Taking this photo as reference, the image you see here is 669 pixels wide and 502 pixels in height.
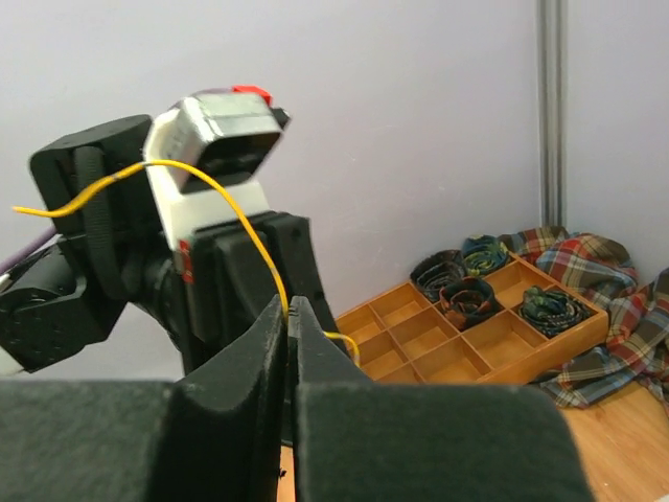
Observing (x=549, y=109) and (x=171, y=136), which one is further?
(x=549, y=109)

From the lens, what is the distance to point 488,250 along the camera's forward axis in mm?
803

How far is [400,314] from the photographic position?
0.80m

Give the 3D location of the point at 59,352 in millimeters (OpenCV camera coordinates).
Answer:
(-173, 64, 271)

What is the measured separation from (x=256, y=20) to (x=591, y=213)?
0.64m

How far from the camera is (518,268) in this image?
76.8cm

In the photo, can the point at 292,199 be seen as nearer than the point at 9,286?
No

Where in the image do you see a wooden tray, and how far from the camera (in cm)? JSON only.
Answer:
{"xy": [465, 345], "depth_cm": 67.0}

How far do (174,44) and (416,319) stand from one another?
21.19 inches

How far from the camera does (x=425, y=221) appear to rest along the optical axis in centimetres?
79.4

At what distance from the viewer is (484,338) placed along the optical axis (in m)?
0.69

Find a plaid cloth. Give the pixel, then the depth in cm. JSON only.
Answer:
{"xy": [644, 313], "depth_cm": 66.8}

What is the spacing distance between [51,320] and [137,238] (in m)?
0.08

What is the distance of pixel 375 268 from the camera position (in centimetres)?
79.7

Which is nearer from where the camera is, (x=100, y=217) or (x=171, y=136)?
(x=171, y=136)

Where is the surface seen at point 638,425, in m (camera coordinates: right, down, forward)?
(0.371, 0.213, 0.568)

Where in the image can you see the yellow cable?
(246,222)

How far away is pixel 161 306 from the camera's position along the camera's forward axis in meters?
0.24

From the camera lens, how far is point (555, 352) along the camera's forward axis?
0.62 m
